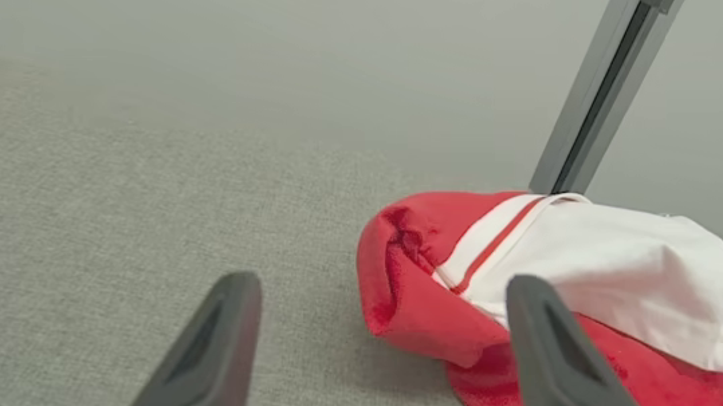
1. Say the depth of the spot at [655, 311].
267 millimetres
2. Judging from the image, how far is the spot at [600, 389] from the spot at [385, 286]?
151 millimetres
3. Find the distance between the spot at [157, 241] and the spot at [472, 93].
502 millimetres
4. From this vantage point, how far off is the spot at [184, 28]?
729 millimetres
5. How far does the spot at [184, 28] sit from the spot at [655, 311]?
604 millimetres
